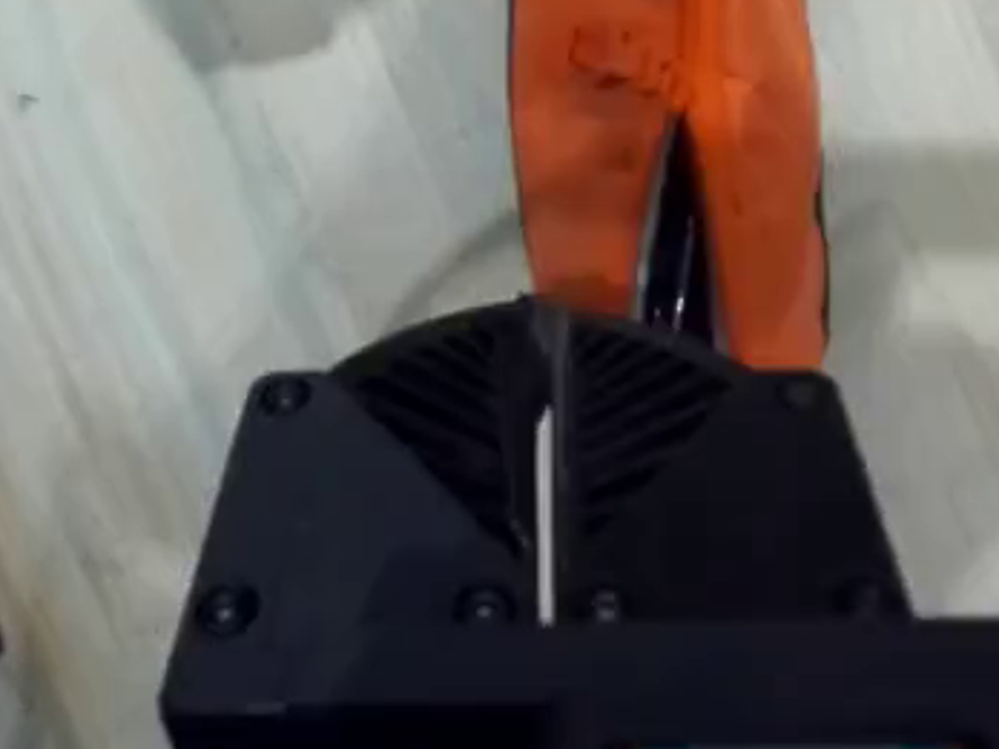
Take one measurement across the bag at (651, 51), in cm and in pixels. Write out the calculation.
Real span ≈ 8.9 cm
Edges: (510, 57), (812, 46)
Apparent span = sqrt((812 - 510)^2 + (57 - 46)^2) = 302 px
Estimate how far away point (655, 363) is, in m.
0.169
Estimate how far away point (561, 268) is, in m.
0.298
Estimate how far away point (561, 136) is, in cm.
29.9
